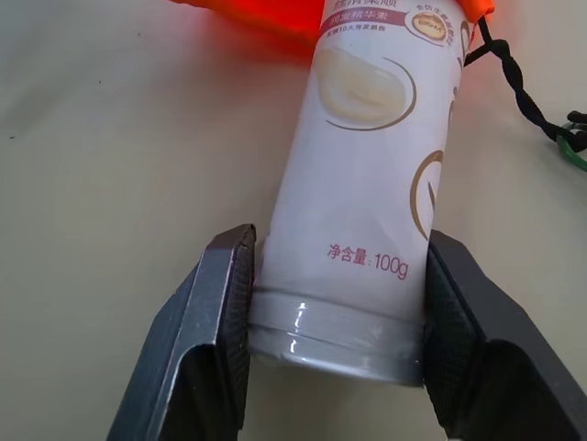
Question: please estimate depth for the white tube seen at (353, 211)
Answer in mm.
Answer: 76 mm, roughly.

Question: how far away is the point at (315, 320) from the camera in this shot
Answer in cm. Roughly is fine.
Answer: I'd say 7 cm.

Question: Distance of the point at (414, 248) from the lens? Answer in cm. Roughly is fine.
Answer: It's roughly 8 cm from the lens.

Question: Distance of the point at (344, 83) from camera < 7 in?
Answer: yes

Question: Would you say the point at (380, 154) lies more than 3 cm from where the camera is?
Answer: yes

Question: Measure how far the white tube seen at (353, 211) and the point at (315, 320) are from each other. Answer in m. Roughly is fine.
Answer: Somewhere around 0.02 m.

